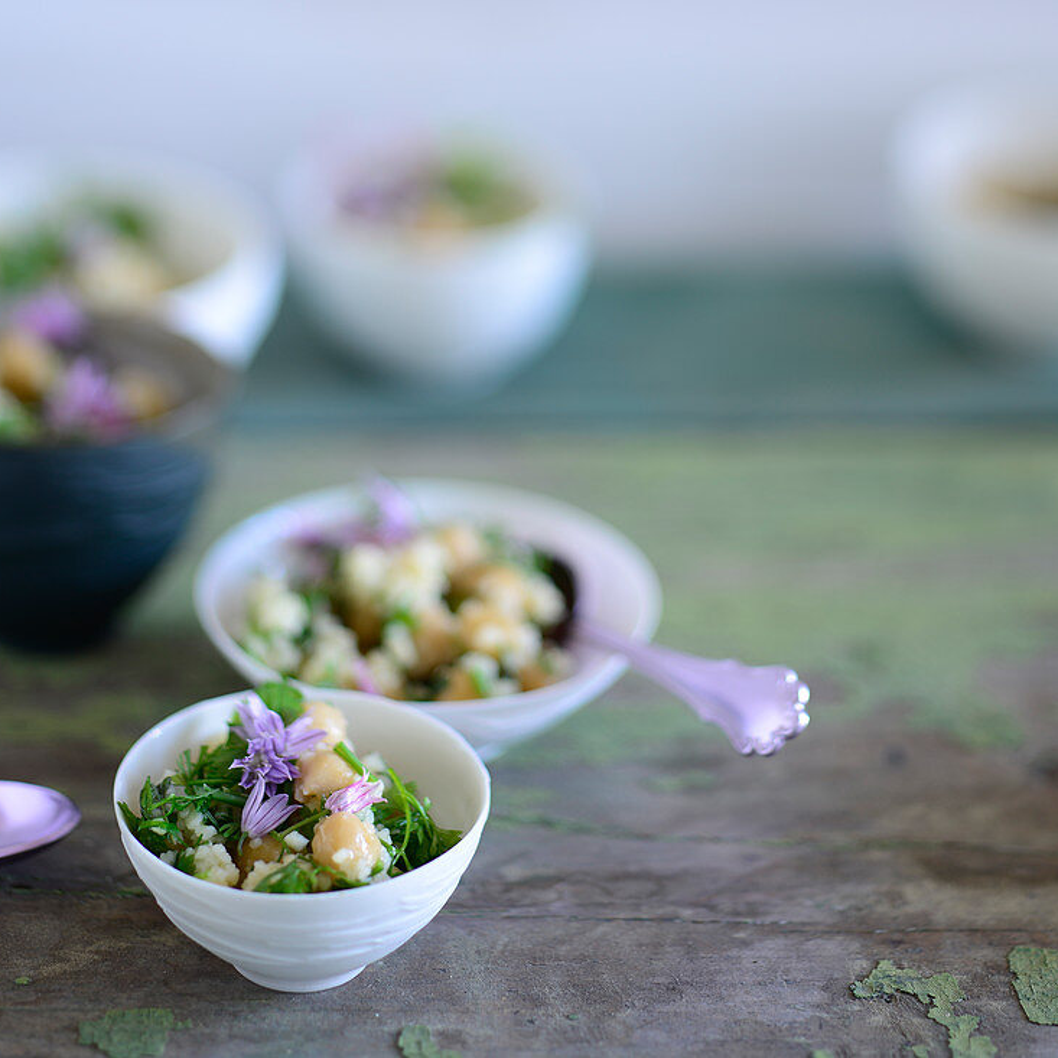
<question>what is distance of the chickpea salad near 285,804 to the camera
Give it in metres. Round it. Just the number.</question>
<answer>0.61</answer>
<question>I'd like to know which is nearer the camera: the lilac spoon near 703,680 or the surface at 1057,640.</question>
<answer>lilac spoon near 703,680</answer>
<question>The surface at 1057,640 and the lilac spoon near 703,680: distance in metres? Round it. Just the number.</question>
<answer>0.17</answer>
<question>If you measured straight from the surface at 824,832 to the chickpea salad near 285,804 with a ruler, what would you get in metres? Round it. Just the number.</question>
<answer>0.17</answer>
